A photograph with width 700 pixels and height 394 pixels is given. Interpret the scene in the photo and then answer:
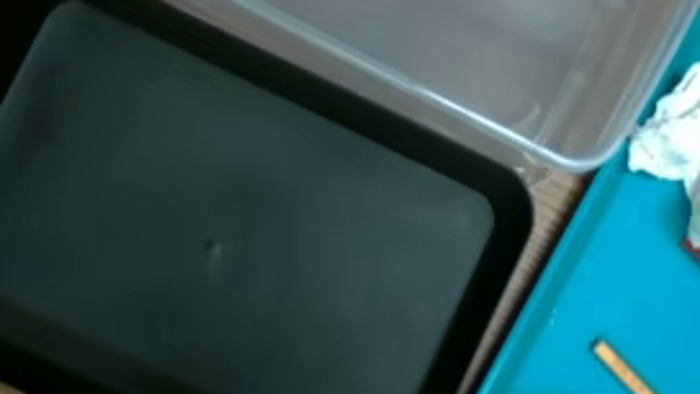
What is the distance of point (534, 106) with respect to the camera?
43.2 cm

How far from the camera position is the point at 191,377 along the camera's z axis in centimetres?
41.1

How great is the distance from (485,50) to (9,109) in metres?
0.240

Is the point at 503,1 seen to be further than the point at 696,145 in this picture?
Yes

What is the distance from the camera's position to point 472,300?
418 mm

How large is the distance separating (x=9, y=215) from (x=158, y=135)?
82mm

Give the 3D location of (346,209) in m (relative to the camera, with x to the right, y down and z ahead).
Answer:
(-0.001, 0.007, 0.422)

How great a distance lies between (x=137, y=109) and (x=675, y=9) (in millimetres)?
255

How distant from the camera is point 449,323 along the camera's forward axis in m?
0.418

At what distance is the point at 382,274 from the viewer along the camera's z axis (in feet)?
1.376

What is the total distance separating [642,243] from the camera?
0.426 meters

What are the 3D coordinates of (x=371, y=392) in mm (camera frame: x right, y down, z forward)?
(11, 97, 413)

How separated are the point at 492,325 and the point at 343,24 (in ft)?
0.560

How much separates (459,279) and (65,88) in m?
0.217

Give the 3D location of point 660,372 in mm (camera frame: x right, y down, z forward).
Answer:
(160, 90, 420)

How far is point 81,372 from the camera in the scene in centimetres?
40.9

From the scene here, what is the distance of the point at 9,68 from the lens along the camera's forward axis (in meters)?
0.417

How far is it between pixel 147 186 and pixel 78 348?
8.6cm

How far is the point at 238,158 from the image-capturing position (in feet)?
1.384
